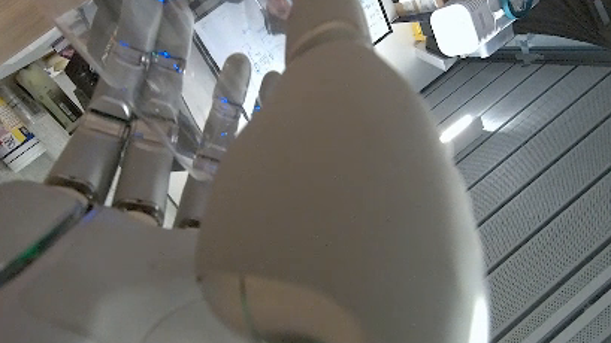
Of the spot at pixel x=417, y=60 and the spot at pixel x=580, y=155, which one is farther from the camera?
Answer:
spot at pixel x=417, y=60
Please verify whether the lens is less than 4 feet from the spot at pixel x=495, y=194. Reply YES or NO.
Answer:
NO.
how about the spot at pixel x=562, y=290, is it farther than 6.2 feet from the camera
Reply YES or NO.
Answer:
NO.
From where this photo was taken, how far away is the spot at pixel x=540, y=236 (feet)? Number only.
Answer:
5.3
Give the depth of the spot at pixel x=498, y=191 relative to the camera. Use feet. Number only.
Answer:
6.2
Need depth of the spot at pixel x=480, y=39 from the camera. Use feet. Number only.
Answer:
6.8
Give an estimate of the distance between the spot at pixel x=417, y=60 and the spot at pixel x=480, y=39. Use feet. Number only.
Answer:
2.5
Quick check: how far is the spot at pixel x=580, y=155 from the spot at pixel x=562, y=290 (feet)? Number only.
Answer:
2.4
